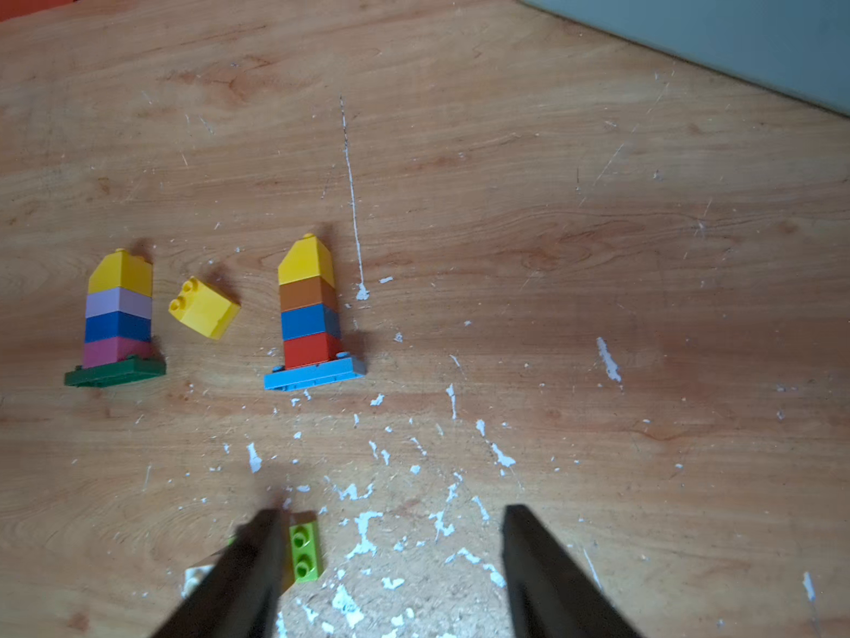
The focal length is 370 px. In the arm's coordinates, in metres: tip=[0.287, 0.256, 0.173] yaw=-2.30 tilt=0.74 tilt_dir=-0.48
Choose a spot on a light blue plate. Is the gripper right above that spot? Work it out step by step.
Light blue plate: pixel (316, 376)
Where the gripper would land: (445, 461)
Offset right in the picture ≈ -0.082 m
Offset up in the picture ≈ 0.051 m
Picture right, in the arm's axes = (cos(yaw), sin(yaw)) = (cos(-2.30), sin(-2.30)) = (-0.666, -0.746)
Picture up, in the arm's axes = (-sin(yaw), cos(yaw)) = (0.746, -0.666)
Move = offset right · picture right + offset up · picture up = -0.082 · (-0.666, -0.746) + 0.051 · (0.746, -0.666) = (0.093, 0.027) m
New position = tip + move = (0.287, 0.256) + (0.093, 0.027) = (0.380, 0.283) m
Length of the move = √(0.093² + 0.027²) = 0.097 m
Lined up (within 0.02 m)? 0.097 ≥ 0.02, so no
